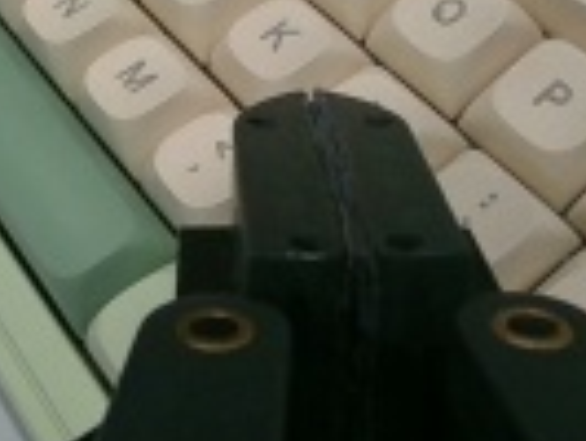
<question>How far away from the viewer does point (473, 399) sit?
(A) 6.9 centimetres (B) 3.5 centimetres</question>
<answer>A</answer>
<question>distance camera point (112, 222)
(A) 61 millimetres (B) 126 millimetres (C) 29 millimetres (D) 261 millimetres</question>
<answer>B</answer>
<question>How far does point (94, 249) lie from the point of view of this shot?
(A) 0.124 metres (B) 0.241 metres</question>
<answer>A</answer>
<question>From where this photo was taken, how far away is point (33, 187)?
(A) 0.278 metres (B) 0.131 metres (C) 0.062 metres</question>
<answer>B</answer>
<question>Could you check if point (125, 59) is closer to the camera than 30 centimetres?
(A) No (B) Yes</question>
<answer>B</answer>
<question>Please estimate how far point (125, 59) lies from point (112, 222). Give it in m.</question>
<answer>0.026 metres</answer>
